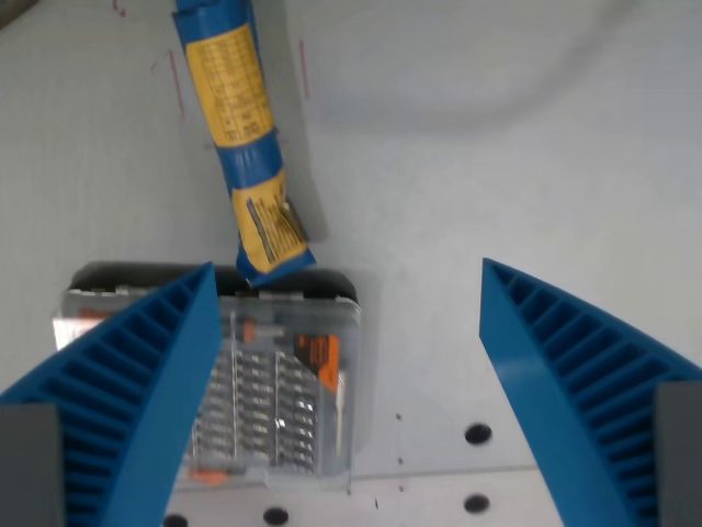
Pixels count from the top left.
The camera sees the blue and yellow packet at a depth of 29.8 cm.
